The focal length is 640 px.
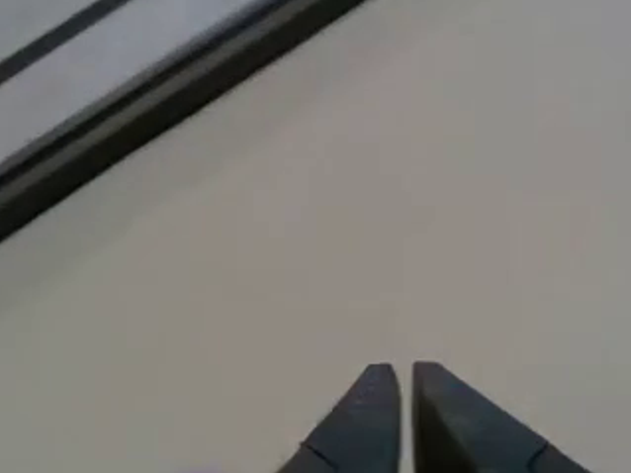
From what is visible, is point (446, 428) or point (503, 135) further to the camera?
point (503, 135)

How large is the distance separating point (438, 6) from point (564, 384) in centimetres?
15.7

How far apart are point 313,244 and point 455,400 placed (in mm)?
136

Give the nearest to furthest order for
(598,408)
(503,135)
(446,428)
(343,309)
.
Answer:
(446,428), (598,408), (343,309), (503,135)

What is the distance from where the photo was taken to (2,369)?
0.705 feet

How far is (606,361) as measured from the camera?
185 millimetres

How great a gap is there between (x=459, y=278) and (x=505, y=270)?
0.015 m

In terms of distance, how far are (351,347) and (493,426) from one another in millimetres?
123

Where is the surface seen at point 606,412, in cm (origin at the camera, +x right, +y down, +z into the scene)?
(8.3, 5.0, 17.8)

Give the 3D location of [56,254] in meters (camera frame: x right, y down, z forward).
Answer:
(-0.094, 0.007, 0.234)

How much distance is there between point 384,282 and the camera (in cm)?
20.9

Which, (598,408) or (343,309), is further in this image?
(343,309)

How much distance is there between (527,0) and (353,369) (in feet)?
0.532

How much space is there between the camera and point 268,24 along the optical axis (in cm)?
25.4

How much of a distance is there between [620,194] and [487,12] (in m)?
0.092

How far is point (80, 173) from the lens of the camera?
0.241 metres

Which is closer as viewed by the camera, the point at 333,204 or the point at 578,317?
the point at 578,317

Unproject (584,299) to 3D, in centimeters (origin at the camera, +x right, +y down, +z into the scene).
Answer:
(8.3, 2.0, 19.5)

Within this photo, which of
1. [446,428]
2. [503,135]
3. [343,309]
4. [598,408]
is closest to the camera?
[446,428]

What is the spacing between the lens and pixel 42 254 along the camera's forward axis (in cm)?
23.5

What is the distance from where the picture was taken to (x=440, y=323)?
19.9cm

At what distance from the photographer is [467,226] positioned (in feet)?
0.700

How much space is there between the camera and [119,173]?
247mm
